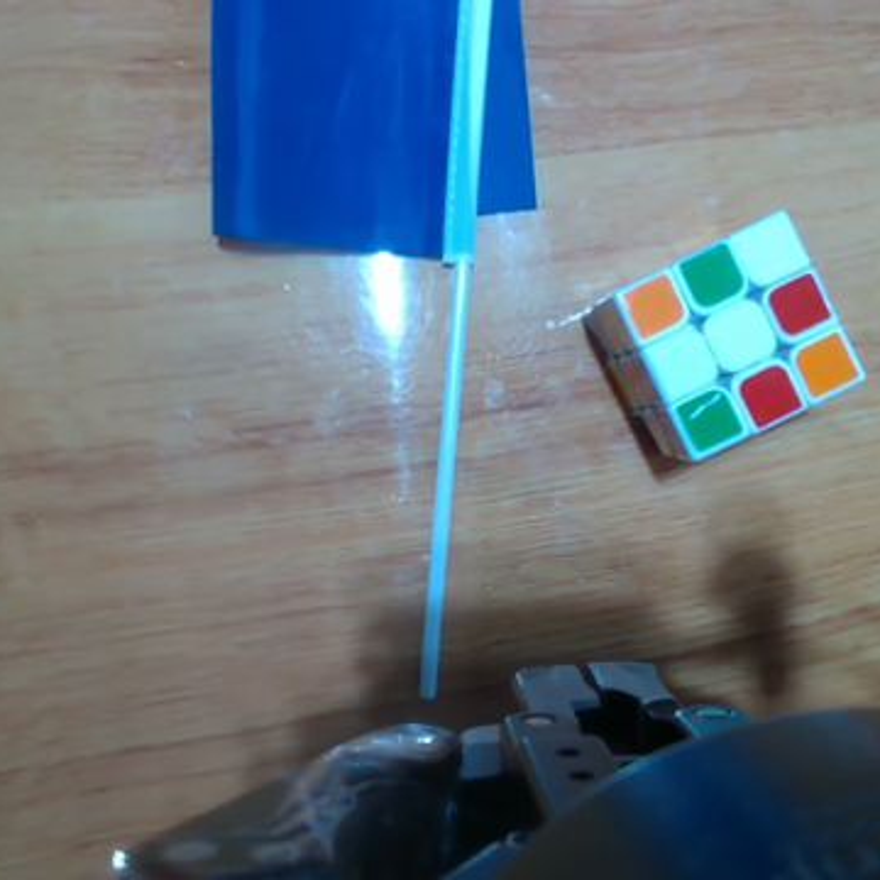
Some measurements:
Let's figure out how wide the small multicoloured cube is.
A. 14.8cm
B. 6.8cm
B
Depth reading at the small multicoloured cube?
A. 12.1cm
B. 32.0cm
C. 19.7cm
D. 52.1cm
B
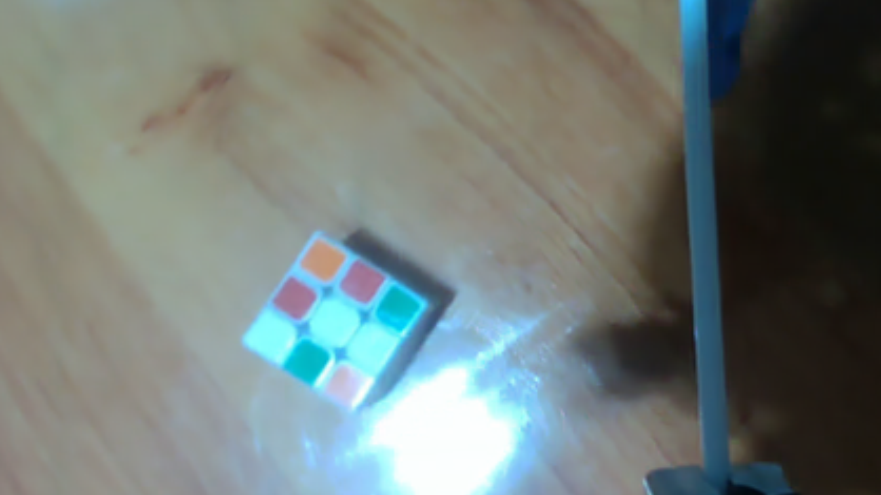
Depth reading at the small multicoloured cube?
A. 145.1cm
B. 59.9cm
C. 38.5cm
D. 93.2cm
C
